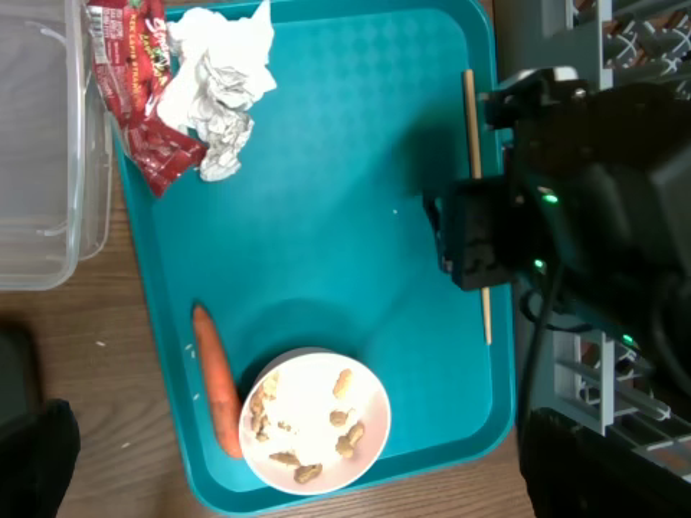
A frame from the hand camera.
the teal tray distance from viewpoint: 383mm.
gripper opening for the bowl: 117mm.
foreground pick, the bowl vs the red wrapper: The red wrapper.
